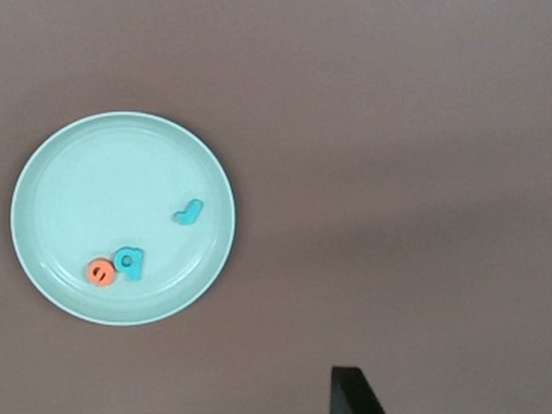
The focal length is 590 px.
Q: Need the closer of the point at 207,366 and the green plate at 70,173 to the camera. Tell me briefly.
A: The nearer one is the green plate at 70,173.
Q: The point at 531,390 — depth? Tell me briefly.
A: 27.1 inches, roughly.
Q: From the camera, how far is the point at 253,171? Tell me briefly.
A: I'd estimate 21.8 inches.
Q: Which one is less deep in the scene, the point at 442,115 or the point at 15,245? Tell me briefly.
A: That's the point at 15,245.
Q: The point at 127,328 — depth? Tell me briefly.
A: Roughly 22.3 inches.
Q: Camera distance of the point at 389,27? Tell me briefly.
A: Estimated at 21.6 inches.
